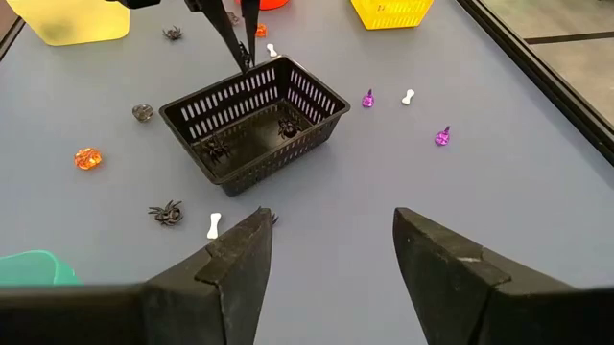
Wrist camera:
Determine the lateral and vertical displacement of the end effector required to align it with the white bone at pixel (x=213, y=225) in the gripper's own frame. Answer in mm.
Go 93 mm left and 90 mm down.
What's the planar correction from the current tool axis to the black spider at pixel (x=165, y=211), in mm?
Move 140 mm left and 82 mm down.
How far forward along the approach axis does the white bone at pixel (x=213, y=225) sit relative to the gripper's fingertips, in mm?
About 153 mm.
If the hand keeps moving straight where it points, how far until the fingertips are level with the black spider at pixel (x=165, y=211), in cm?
About 16.4 cm.
